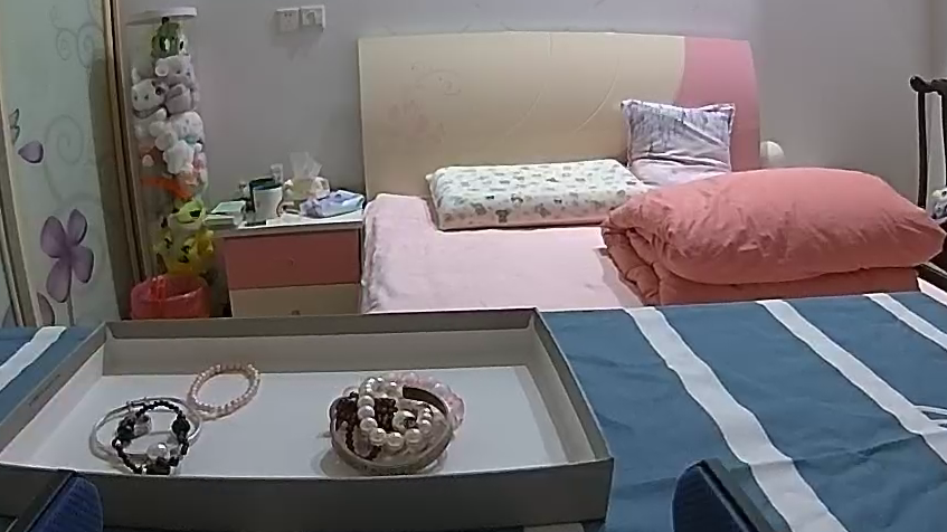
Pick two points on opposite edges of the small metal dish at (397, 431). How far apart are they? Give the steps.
Physical size: about 7.1 cm
Edge pixels: (329, 425), (458, 425)
Size in the image = 458 - 329 = 129 px
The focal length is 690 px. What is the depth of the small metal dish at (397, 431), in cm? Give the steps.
Depth = focal length * physical size / size in the image = 690 * 7.1 / 129 = 38.0 cm
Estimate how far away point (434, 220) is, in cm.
205.7
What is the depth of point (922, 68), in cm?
229.2
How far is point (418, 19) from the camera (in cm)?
226.7
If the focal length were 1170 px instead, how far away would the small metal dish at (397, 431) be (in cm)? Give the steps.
Depth = focal length * physical size / size in the image = 1170 * 7.1 / 129 = 64.4 cm
